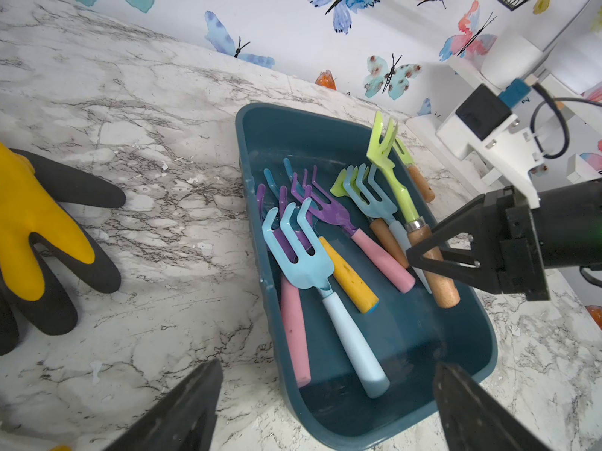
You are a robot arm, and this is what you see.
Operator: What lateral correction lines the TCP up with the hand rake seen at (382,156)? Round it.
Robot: 5 cm right
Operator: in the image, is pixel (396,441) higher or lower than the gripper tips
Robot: lower
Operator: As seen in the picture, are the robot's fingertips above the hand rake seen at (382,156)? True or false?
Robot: false
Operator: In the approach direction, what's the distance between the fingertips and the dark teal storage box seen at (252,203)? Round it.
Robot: ~16 cm
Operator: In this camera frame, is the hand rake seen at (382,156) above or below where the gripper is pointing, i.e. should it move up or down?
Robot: up
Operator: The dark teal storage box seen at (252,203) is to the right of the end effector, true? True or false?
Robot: false
